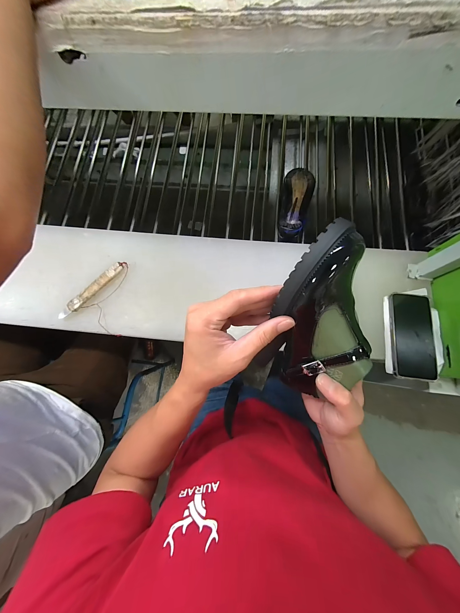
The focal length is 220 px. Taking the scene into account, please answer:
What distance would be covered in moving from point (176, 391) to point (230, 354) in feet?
0.31

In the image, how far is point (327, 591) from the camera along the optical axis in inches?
7.30

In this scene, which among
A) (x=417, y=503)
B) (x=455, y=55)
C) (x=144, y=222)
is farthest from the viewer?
(x=417, y=503)

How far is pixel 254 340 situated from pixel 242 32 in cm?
30.0

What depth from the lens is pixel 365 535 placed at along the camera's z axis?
246mm

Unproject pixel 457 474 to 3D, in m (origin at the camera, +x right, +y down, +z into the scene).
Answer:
(1.001, 0.741, 0.971)

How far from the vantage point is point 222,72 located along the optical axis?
271 mm

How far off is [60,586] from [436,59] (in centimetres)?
59.5

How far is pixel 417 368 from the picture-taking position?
43.6cm

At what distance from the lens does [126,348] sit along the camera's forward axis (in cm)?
68.5

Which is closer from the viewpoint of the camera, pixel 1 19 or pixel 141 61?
pixel 1 19

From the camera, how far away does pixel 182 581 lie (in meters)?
0.18

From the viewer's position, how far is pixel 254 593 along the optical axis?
175 mm

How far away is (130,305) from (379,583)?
1.662 ft

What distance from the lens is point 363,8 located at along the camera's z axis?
0.20 metres

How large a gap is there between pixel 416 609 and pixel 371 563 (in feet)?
0.12

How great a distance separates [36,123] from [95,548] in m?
0.42

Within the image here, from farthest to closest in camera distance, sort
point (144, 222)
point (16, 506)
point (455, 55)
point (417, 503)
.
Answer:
point (417, 503) > point (144, 222) > point (16, 506) > point (455, 55)

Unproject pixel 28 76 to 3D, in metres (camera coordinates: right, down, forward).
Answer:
(-0.187, -0.213, 0.205)

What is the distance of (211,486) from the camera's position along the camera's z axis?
26.1 centimetres

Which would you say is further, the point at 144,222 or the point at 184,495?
the point at 144,222

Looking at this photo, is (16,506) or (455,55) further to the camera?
(16,506)

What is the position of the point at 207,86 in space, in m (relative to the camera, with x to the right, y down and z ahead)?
(-0.029, -0.278, 0.280)
